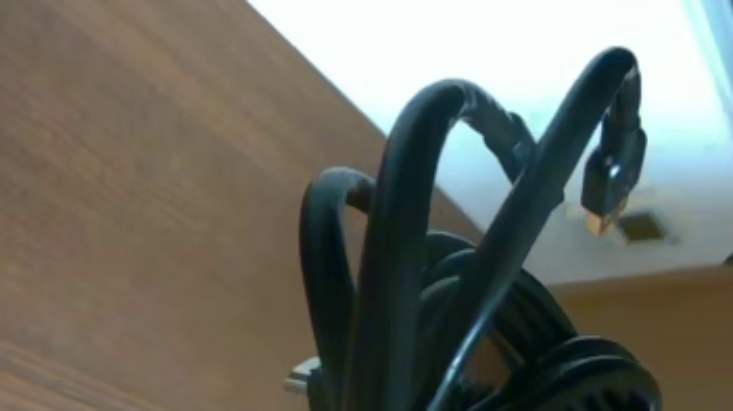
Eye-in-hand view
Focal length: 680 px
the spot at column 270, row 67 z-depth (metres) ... 0.687
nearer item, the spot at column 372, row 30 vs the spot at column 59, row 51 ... spot at column 59, row 51
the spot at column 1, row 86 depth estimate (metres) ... 0.472
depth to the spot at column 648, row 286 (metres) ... 1.025
